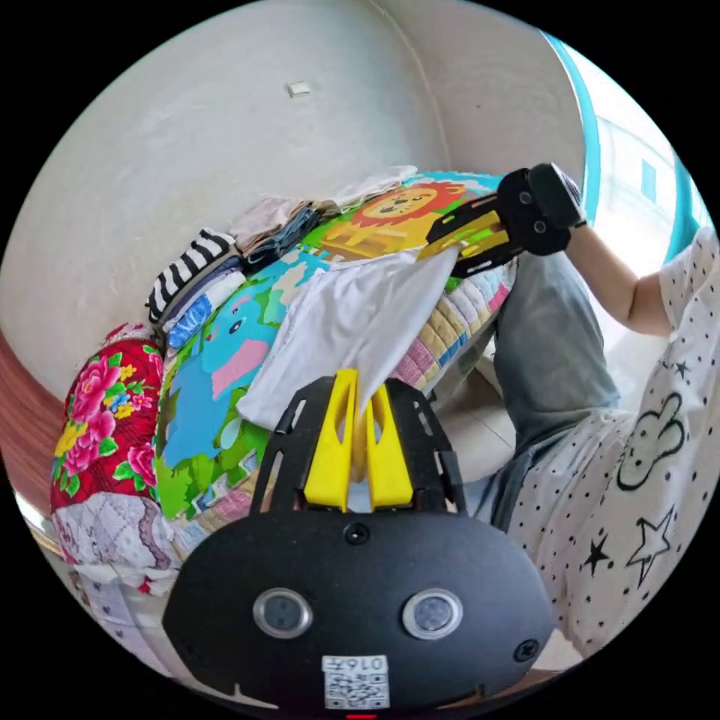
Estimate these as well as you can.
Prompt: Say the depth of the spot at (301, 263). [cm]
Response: 62.5cm

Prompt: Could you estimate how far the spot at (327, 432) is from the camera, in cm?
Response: 8.2cm

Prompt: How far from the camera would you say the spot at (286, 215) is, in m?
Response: 0.671m

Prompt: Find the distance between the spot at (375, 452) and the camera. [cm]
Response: 7.5cm

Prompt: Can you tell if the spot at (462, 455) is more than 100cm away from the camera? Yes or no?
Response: no

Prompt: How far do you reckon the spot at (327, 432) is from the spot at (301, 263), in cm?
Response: 68.0cm

